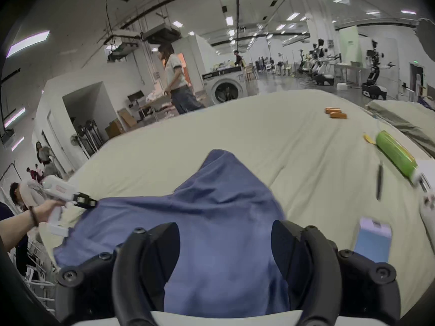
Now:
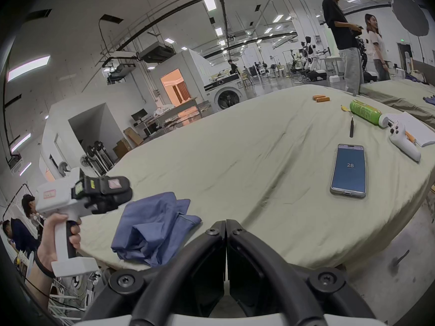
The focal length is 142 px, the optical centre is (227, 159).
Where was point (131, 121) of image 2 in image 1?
[126, 102]
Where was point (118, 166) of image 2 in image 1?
[96, 156]
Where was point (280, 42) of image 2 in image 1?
[291, 41]
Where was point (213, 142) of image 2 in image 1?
[188, 155]
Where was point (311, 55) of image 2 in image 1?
[321, 58]
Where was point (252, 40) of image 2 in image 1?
[262, 34]
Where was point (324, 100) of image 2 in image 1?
[339, 117]
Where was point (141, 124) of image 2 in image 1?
[136, 106]
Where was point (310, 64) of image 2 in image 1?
[319, 67]
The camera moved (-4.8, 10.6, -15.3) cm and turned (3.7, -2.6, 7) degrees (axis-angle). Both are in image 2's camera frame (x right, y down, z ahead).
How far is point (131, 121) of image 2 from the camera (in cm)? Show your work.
In image 1: (126, 102)
Lens distortion: too large to triangulate
Estimated depth ≈ 528.3 cm
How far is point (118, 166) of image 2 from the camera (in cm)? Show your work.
In image 1: (96, 156)
Lens distortion: too large to triangulate
Estimated depth ≈ 107.8 cm
